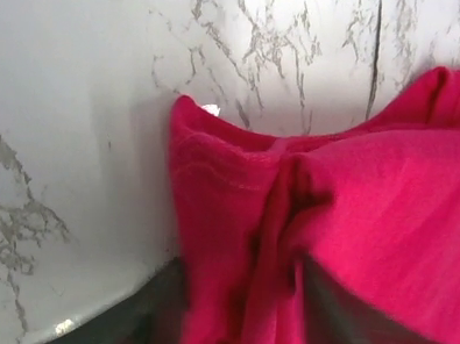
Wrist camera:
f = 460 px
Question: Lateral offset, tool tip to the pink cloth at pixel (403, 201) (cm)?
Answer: 6.2 centimetres to the right.

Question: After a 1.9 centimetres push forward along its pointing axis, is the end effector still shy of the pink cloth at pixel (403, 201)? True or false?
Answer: True.

